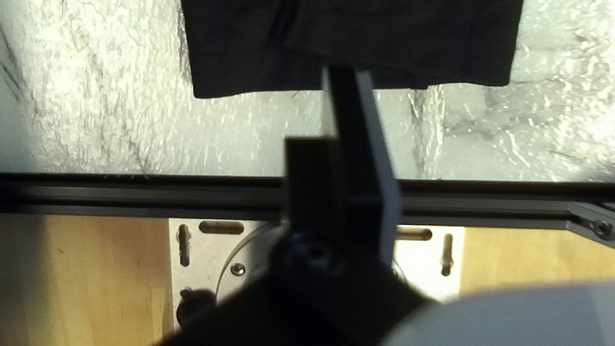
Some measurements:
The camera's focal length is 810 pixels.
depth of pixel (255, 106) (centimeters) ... 50.1
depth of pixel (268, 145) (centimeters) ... 51.1
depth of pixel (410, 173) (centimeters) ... 51.6
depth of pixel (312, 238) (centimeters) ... 11.3
